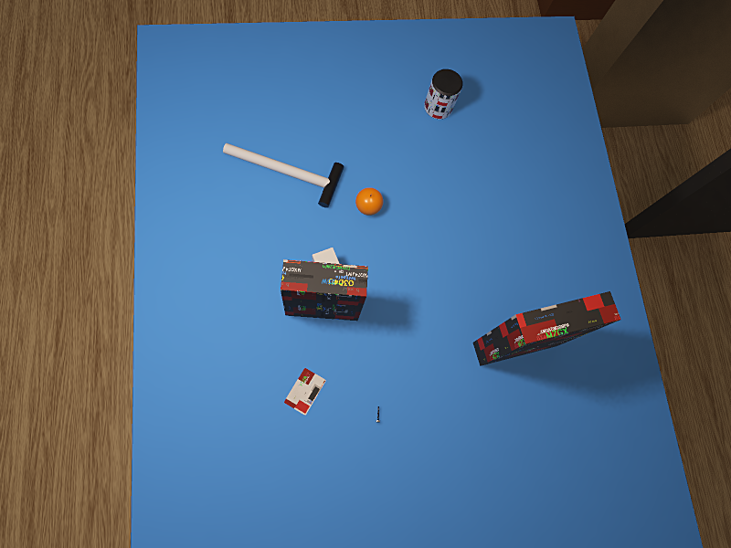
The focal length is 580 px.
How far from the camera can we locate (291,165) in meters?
1.36

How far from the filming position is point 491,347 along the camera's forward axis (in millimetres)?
1188

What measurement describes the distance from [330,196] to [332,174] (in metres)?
0.06

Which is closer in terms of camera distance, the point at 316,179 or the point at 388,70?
the point at 316,179

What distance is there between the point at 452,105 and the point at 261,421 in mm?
866

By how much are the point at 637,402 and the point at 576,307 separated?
0.41m

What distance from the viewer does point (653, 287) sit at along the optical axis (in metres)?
2.28

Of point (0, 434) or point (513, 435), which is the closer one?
point (513, 435)

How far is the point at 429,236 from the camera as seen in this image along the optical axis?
1365 mm

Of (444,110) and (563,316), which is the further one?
(444,110)

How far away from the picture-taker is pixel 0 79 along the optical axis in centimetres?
228.2

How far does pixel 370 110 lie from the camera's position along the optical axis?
1.45m

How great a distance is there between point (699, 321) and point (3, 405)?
2.56 metres

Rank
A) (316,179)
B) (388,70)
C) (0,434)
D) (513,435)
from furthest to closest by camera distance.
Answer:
(0,434), (388,70), (316,179), (513,435)

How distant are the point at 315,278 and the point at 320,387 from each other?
28.4 cm

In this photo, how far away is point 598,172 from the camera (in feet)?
4.78

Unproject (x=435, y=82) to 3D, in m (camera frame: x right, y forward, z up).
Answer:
(0.165, 1.360, 0.452)

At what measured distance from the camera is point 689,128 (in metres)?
2.51

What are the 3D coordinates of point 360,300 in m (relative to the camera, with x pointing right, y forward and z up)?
(-0.010, 1.109, -0.050)

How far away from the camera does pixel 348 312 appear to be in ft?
4.00

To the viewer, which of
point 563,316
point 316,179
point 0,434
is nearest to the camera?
point 563,316

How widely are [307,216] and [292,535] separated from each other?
0.69m

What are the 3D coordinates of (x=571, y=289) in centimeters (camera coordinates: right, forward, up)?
(48.6, 135.8, -3.8)
